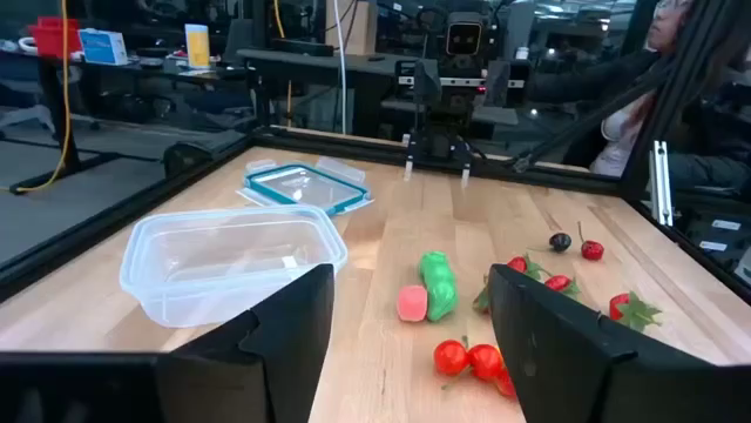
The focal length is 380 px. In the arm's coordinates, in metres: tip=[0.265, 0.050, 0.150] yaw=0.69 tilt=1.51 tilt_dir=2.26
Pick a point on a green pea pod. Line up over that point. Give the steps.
Green pea pod: pixel (439, 280)
Where the gripper would land: below the image
Offset right in the image ≈ 0.059 m
Offset up in the image ≈ 0.208 m
Image right, in the arm's axes = (cos(yaw), sin(yaw)) = (cos(0.69), sin(0.69)) = (0.771, 0.637)
Image up, in the arm's axes = (-sin(yaw), cos(yaw)) = (-0.637, 0.771)
Move = offset right × image right + offset up × image up = 0.059 × (0.771, 0.637) + 0.208 × (-0.637, 0.771) = (-0.087, 0.198) m
New position = tip + move = (0.265, 0.050) + (-0.087, 0.198) = (0.178, 0.248) m
Distance to move = √((-0.087)² + 0.198²) = 0.216 m
Lined up before the move (within 0.02 m)? 0.216 ≥ 0.02, so no
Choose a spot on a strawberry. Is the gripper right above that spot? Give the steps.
Strawberry: pixel (631, 311)
Where the gripper would land: below the image
Offset right in the image ≈ 0.237 m
Offset up in the image ≈ 0.191 m
Image right, in the arm's axes = (cos(yaw), sin(yaw)) = (cos(0.69), sin(0.69)) = (0.771, 0.637)
Image up, in the arm's axes = (-sin(yaw), cos(yaw)) = (-0.637, 0.771)
Move = offset right × image right + offset up × image up = 0.237 × (0.771, 0.637) + 0.191 × (-0.637, 0.771) = (0.061, 0.298) m
New position = tip + move = (0.265, 0.050) + (0.061, 0.298) = (0.326, 0.348) m
Distance to move = √(0.061² + 0.298²) = 0.304 m
Lined up (within 0.02 m)? 0.304 ≥ 0.02, so no
